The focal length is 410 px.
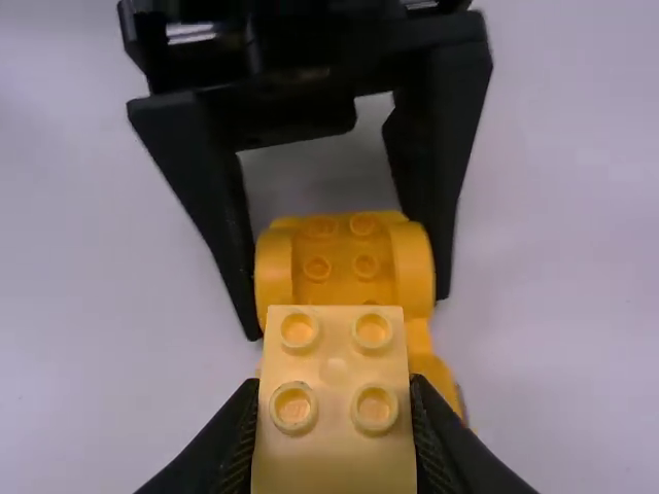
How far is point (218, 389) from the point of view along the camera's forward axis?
137 millimetres

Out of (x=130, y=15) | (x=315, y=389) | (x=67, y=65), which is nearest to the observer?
(x=315, y=389)

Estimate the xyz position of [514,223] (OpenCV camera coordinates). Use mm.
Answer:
(76, -12, 166)

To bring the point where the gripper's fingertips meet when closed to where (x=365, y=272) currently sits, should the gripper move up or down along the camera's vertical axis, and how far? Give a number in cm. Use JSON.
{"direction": "up", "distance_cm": 2.9}

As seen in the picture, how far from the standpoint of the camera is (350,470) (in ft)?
0.252

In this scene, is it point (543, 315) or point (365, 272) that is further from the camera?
point (543, 315)

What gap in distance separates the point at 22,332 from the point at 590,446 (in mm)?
200

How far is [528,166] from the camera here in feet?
0.593

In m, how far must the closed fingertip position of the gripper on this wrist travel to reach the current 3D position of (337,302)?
0.029

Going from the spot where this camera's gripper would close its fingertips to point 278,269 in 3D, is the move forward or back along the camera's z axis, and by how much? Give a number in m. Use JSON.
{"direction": "forward", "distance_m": 0.019}

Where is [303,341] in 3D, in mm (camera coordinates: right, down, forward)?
(-6, 20, 93)

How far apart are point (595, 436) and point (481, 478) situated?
9.9 cm

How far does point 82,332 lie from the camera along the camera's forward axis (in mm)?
148

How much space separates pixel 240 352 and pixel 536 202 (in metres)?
0.135

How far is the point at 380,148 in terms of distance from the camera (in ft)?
0.617

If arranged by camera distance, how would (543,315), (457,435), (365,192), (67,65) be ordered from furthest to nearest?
(67,65) → (365,192) → (543,315) → (457,435)

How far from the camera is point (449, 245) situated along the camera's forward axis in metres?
0.133

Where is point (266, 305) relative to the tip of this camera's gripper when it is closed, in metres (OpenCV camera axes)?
(-0.019, -0.020, 0.019)

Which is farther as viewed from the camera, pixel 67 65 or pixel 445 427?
pixel 67 65

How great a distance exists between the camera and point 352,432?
0.080m

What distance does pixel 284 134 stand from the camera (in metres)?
0.135

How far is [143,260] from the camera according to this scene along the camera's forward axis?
16.2 cm

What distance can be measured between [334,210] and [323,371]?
9.6cm

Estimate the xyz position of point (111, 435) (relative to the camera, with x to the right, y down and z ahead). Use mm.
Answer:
(-71, 60, 130)

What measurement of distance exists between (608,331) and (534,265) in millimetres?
33

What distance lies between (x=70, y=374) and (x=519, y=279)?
167mm

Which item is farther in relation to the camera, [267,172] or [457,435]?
[267,172]
